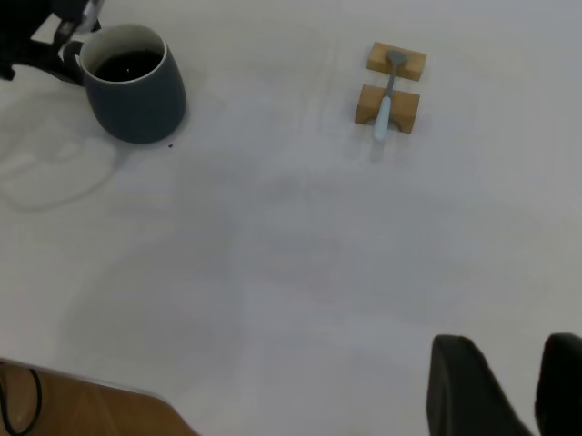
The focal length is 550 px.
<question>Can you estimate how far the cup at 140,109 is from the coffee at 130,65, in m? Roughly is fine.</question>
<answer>0.06</answer>
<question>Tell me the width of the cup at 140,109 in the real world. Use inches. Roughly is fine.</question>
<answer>3</answer>
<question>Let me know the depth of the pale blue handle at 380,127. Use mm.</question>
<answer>534</answer>
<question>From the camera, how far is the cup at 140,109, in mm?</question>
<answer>519</answer>
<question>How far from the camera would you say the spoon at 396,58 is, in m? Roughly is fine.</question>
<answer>0.60</answer>
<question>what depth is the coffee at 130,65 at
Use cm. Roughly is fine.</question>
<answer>55</answer>
